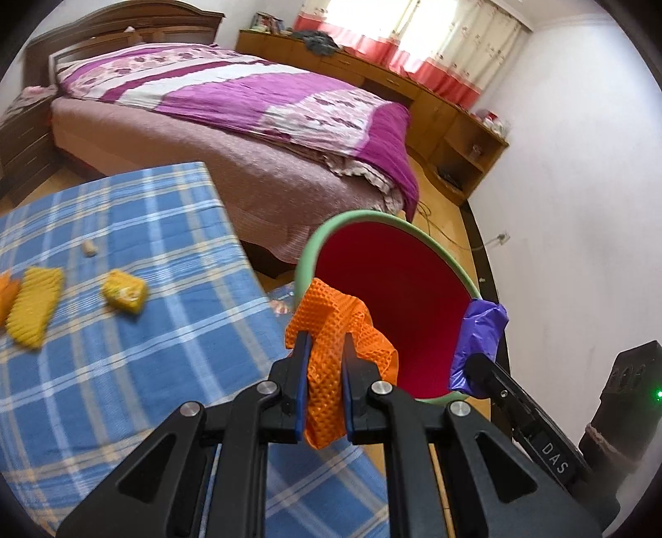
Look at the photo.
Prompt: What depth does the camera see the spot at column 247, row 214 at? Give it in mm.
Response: approximately 679 millimetres

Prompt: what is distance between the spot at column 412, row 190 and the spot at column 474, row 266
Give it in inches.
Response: approximately 49.2 inches

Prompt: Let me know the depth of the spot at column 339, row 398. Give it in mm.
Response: approximately 95 millimetres

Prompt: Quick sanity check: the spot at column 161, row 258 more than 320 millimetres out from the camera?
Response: no

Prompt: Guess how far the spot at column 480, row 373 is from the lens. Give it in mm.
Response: approximately 137 millimetres

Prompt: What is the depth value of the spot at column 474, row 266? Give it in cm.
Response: approximately 156.5 centimetres

